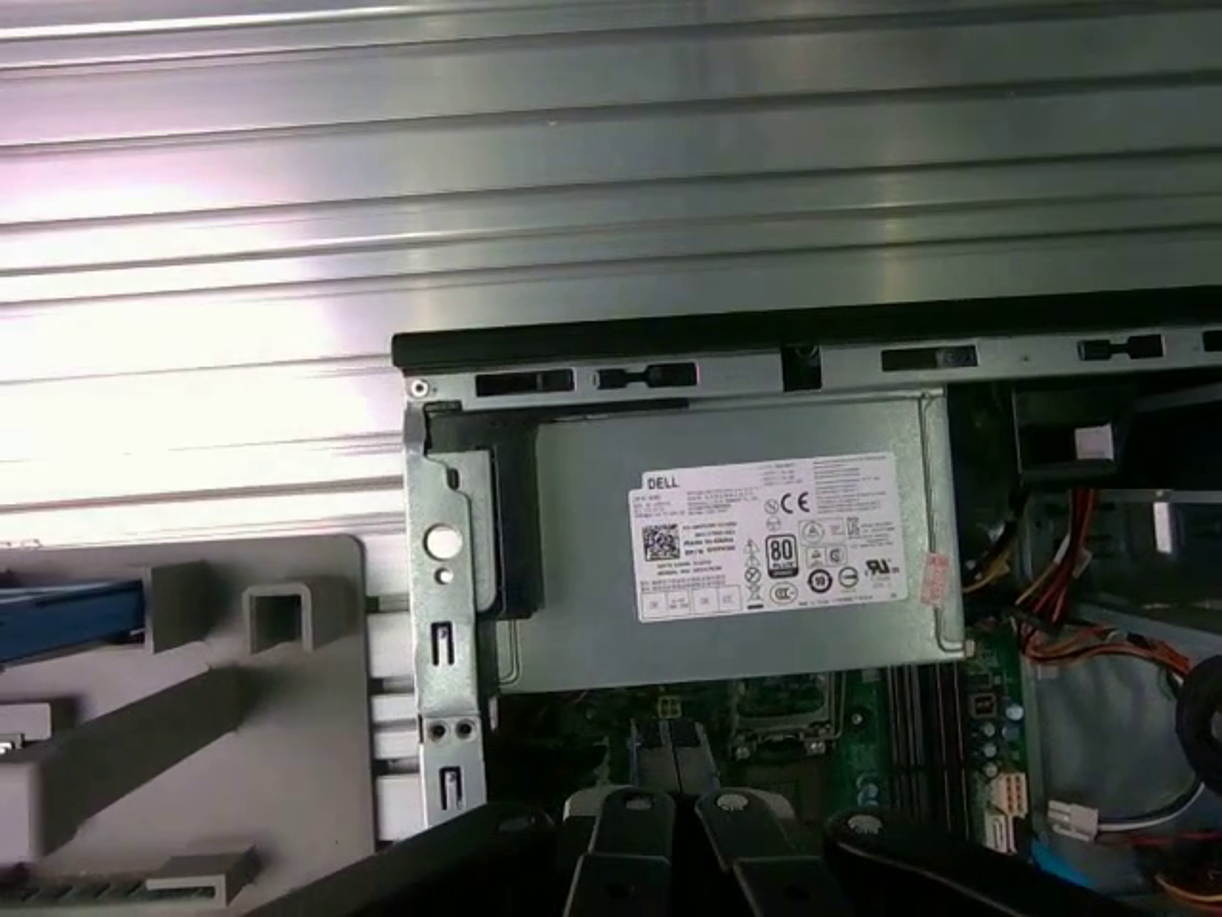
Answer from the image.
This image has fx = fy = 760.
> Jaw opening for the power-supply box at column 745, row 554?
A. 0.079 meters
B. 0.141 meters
A
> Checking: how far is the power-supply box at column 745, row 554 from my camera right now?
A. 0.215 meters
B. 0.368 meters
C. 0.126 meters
A
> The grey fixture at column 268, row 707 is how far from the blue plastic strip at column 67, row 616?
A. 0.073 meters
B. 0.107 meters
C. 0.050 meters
B
